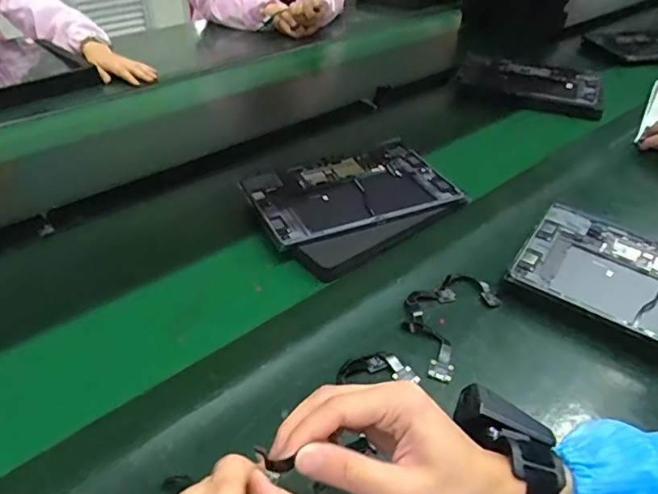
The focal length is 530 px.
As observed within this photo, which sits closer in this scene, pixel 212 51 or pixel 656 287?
pixel 656 287

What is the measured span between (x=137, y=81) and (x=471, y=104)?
632 millimetres

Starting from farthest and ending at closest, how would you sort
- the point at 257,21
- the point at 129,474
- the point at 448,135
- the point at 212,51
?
the point at 212,51, the point at 257,21, the point at 448,135, the point at 129,474

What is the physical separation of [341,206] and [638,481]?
43.6cm

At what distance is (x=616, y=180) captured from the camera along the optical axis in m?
0.695

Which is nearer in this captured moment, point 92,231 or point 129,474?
point 129,474

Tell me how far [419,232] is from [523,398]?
22.5cm

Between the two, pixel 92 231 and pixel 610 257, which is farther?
pixel 92 231

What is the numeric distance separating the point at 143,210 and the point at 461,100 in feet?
2.032

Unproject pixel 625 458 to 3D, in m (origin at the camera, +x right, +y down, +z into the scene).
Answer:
(0.185, 0.132, 0.330)

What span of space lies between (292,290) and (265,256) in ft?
0.165

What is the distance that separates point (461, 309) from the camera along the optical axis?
551 mm

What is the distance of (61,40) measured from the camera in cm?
108.1

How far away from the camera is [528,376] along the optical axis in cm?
48.7

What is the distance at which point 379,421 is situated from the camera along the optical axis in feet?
1.035

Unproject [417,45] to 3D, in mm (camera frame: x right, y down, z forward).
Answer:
(249, -568, 1492)

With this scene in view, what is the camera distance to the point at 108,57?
1019mm

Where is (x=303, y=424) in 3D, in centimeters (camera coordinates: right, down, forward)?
(-1.5, 10.5, 31.2)

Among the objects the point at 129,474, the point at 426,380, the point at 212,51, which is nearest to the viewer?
the point at 129,474

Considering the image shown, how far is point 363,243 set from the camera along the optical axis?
606mm

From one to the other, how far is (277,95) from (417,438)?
3.750 ft

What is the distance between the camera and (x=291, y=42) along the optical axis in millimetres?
1255

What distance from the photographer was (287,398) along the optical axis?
46.9cm
